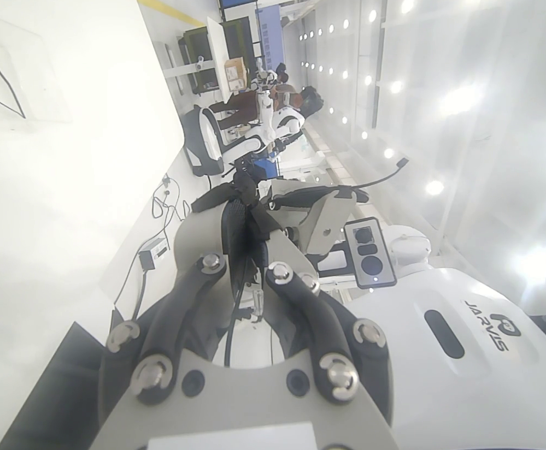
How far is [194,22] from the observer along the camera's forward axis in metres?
3.331

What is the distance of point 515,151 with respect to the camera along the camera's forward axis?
11.101 feet

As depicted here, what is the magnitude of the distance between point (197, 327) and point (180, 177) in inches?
91.43

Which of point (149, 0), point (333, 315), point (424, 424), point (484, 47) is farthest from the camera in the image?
point (484, 47)

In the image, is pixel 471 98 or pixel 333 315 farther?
pixel 471 98

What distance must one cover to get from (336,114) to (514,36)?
3.695m

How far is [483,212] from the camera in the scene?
3943mm

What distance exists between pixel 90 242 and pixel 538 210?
4.652 m

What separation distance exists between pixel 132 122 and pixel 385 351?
1.842ft

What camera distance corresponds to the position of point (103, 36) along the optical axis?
1.308 ft

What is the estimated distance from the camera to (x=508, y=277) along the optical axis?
3871 millimetres

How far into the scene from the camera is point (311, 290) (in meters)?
0.091

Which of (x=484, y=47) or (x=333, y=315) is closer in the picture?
(x=333, y=315)

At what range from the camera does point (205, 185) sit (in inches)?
112.48

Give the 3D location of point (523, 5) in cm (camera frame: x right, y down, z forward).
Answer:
(289.3, -257.5, 294.6)

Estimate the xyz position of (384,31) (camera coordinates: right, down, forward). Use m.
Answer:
(2.151, -3.806, 4.753)

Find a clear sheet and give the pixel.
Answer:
(34, 40)

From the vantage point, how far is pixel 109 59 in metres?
0.410
